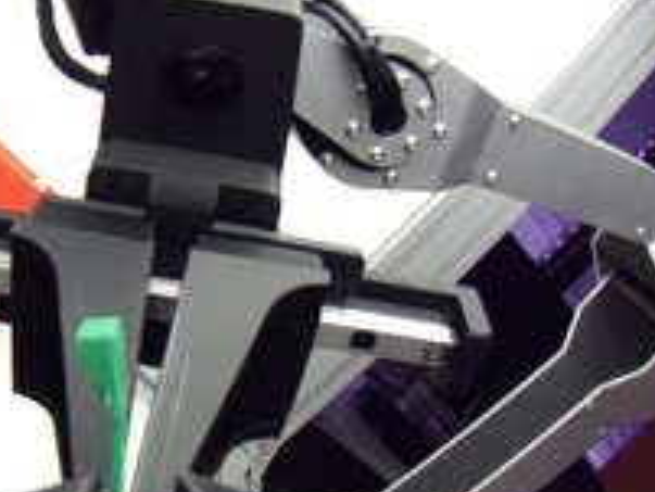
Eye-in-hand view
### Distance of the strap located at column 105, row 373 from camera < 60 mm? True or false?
False

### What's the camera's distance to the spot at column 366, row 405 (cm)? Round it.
Maybe 165 cm.

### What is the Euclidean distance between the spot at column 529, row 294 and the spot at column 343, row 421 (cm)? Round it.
Roughly 68 cm.

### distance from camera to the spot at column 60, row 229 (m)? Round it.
I'd say 0.15 m.

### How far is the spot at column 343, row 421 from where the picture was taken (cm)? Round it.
The spot at column 343, row 421 sits about 156 cm away.

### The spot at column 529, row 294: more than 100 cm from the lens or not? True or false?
True

